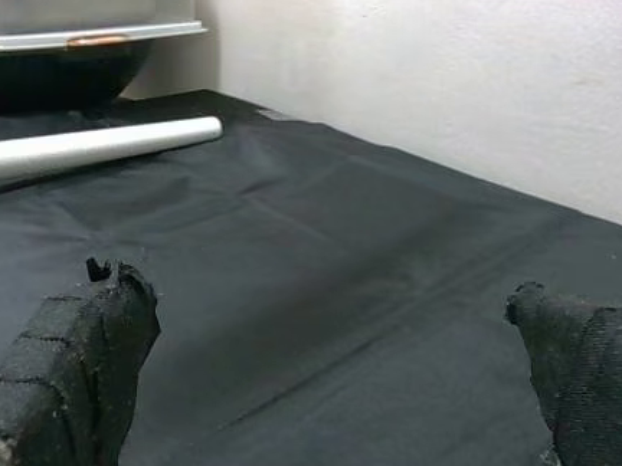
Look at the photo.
camera-nearest of the spot at column 457, row 404 and the spot at column 55, row 335	spot at column 55, row 335
camera-nearest of the spot at column 572, row 417 and the spot at column 359, row 325	spot at column 572, row 417
camera-nearest of the spot at column 354, row 17 and the spot at column 444, row 425	spot at column 444, row 425
measured depth of the spot at column 65, row 202 (metres)	0.52
range the spot at column 572, row 417 to the spot at column 354, row 17 (metres)	0.67
